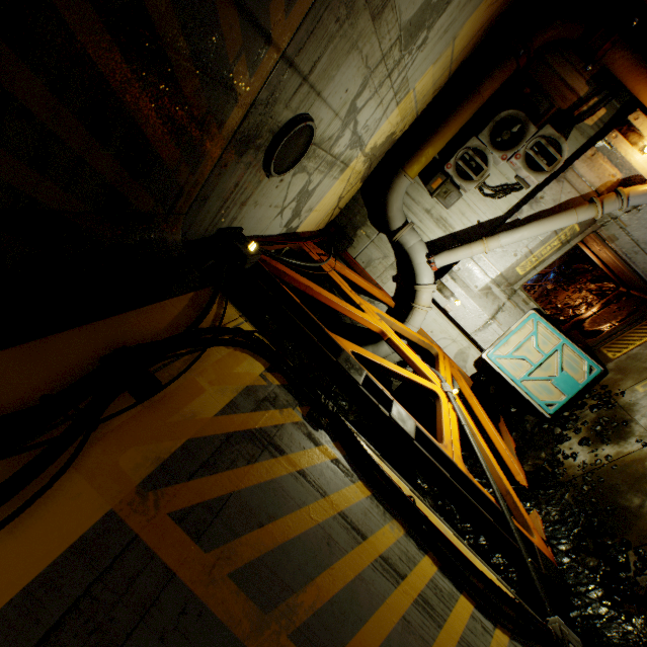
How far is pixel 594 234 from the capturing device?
757cm

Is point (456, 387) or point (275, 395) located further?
point (456, 387)

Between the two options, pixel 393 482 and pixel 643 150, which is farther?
pixel 643 150

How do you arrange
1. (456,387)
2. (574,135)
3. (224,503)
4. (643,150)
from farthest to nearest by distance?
1. (456,387)
2. (574,135)
3. (643,150)
4. (224,503)

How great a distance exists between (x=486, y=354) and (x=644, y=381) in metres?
2.85

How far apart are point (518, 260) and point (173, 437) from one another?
321 inches

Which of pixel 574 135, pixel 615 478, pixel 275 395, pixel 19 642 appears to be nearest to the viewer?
pixel 19 642

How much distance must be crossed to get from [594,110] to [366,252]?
5.50 m

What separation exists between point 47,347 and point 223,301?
1.73m

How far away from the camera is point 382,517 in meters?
3.03

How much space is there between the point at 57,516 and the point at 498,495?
547 cm

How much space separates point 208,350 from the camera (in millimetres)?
2937

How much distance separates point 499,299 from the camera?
8.18m

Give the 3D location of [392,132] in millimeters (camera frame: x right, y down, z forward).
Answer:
(1436, -4004, 6792)

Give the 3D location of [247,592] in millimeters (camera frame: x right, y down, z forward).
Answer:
(-443, 1566, 1879)

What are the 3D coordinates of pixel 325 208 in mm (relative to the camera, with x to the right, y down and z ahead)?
(41, -2638, 7415)

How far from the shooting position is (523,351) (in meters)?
7.70

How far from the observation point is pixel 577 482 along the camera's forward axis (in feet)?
19.4

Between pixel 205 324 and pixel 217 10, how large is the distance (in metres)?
2.31

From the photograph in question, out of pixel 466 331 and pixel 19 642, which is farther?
pixel 466 331

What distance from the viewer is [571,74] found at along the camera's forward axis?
21.7 feet

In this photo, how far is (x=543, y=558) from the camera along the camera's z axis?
15.2ft

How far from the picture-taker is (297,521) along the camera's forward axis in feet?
7.87
